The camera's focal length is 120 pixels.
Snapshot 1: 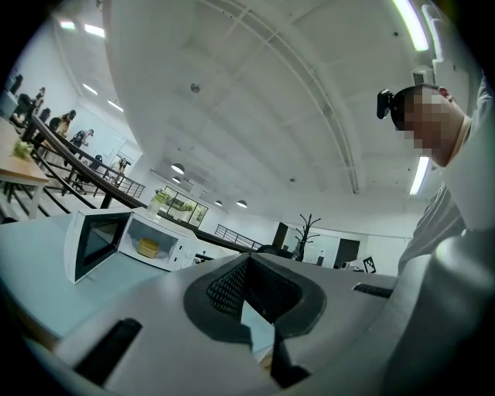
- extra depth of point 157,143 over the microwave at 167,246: 3.22 meters
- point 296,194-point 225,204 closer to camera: point 296,194
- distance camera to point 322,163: 2.98 meters
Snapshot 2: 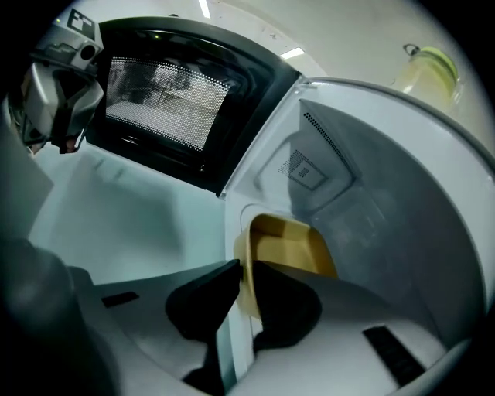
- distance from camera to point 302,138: 0.14 meters
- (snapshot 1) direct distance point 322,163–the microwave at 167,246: 3.76 meters
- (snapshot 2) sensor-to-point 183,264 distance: 0.15 meters
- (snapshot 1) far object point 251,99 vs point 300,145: point 300,145
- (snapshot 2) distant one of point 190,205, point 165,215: point 190,205
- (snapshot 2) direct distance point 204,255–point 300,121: 0.24 meters
